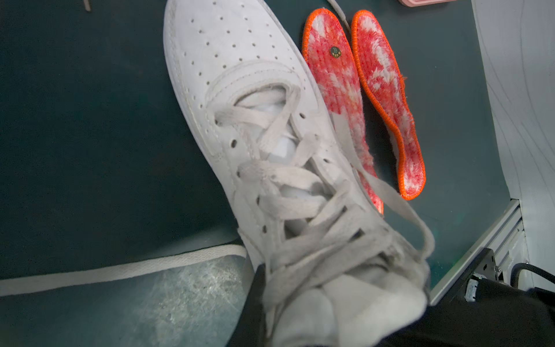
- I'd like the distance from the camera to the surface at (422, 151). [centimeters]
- I'd estimate 28.4 cm.
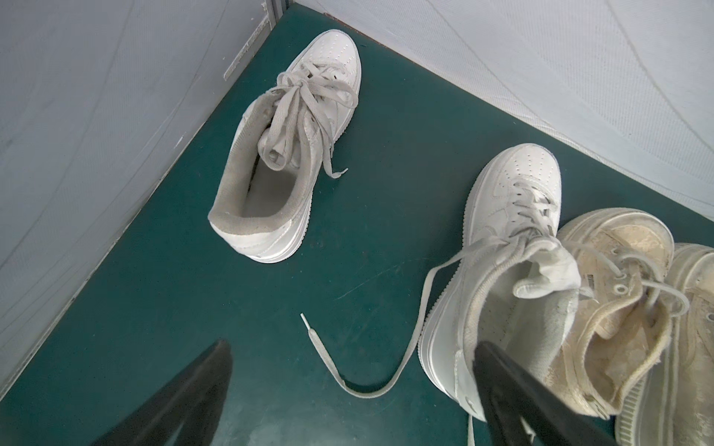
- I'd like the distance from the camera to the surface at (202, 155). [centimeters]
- I'd estimate 30.7 cm.
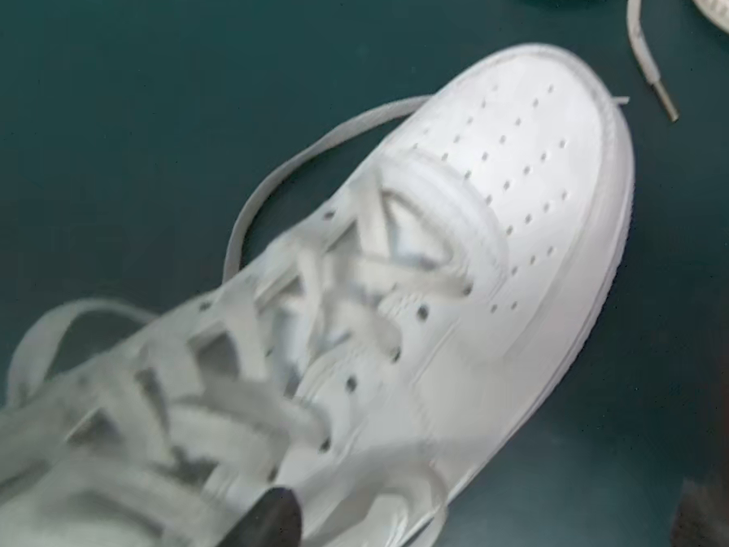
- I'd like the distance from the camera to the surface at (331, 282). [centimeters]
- I'd estimate 15.8 cm.
